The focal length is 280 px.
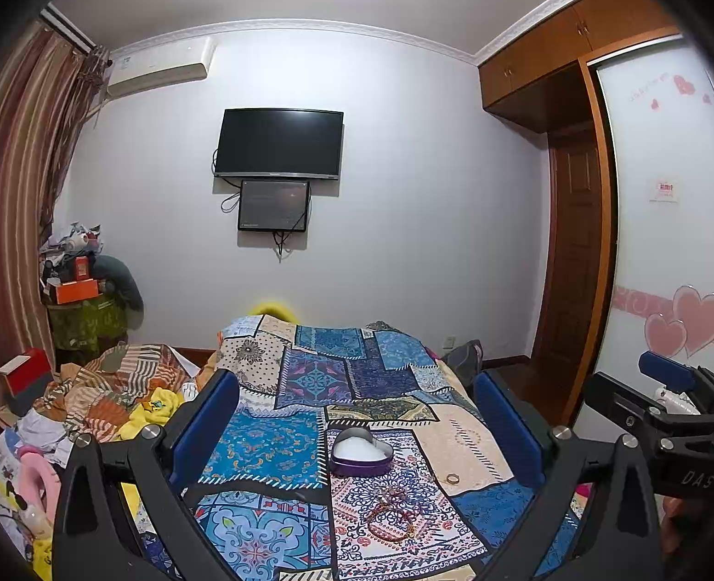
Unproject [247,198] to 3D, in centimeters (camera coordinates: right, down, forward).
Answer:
(-60.9, -51.1, 144.1)

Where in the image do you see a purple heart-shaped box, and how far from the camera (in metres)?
(360, 455), 0.392 metres

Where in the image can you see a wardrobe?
(659, 225)

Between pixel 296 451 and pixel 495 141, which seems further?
pixel 495 141

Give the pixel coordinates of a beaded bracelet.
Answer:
(390,520)

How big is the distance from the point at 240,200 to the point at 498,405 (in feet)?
5.297

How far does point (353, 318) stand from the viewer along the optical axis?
5.809ft

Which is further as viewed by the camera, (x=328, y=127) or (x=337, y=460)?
(x=328, y=127)

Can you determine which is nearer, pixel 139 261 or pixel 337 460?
pixel 337 460

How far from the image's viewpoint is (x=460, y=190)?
1760mm

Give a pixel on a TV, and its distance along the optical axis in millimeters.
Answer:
(279,145), 1416 millimeters

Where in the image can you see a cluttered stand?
(80,313)

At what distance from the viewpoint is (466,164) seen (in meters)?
1.737

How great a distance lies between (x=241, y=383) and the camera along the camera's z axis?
66.6 cm

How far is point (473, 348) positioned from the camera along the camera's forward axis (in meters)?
1.754

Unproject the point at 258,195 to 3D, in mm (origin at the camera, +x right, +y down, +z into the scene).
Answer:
(-547, -528, 1450)

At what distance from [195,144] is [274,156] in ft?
1.825

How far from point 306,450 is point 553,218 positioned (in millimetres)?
2337

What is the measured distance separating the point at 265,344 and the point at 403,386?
0.443m

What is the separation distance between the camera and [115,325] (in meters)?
1.255

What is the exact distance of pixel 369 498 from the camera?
0.320 m

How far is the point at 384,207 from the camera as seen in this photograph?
5.518 feet

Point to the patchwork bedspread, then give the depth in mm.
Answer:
(273, 446), 418 mm
